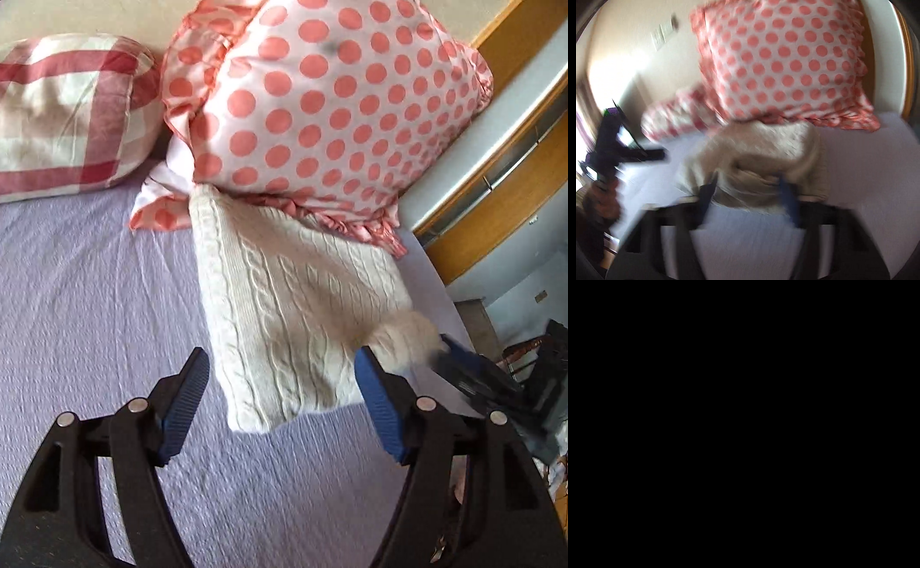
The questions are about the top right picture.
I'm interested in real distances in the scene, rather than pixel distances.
how far is it pixel column 669, row 155 to pixel column 839, row 71
The vector from pixel column 669, row 155 to pixel column 839, row 71 has a length of 57.7 cm.

Find the distance between pixel column 839, row 71 and the camera.
The z-distance from the camera to pixel column 839, row 71 is 22.9 cm.

Which is farther from the spot the photo was taken from, pixel column 714, row 108 or pixel column 844, row 119?
Ranking pixel column 714, row 108 and pixel column 844, row 119 by depth, the farther comes out as pixel column 714, row 108.

Between pixel column 794, row 49 and pixel column 669, row 155, what's closest to the camera?
From the camera's viewpoint, the closer of pixel column 794, row 49 and pixel column 669, row 155 is pixel column 794, row 49.

What's the distance to pixel column 690, row 82 from the camera position?
The estimated depth of pixel column 690, row 82 from the camera is 50.5 cm.

